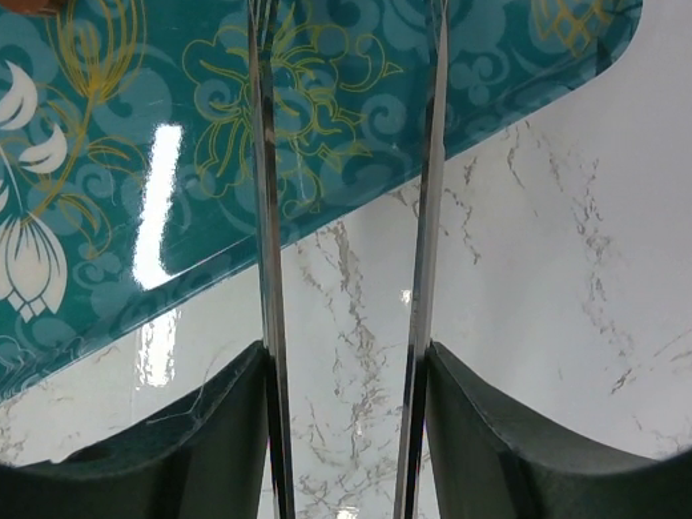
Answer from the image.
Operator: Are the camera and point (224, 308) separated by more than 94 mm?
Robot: yes
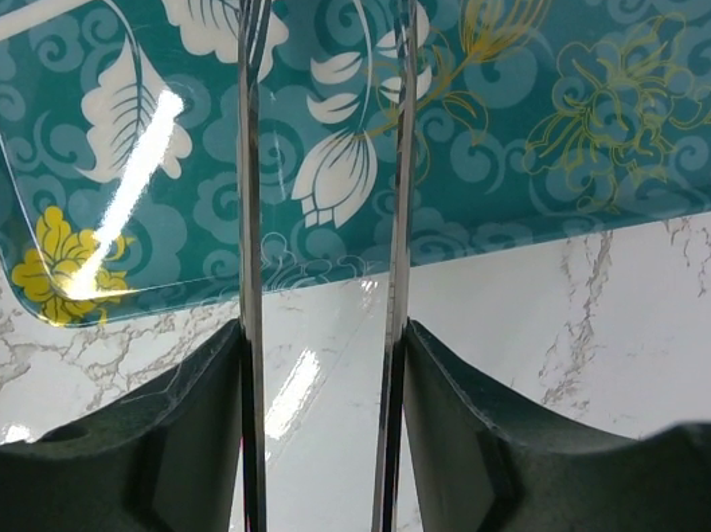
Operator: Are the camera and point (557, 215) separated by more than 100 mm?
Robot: yes
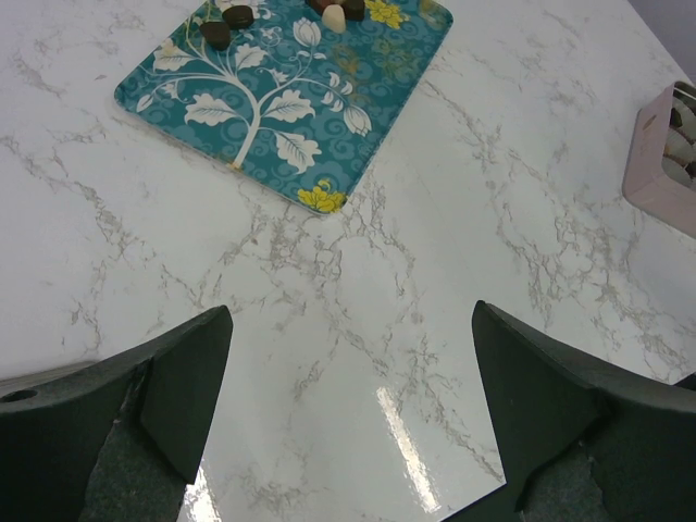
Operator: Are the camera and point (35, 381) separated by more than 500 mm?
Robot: no
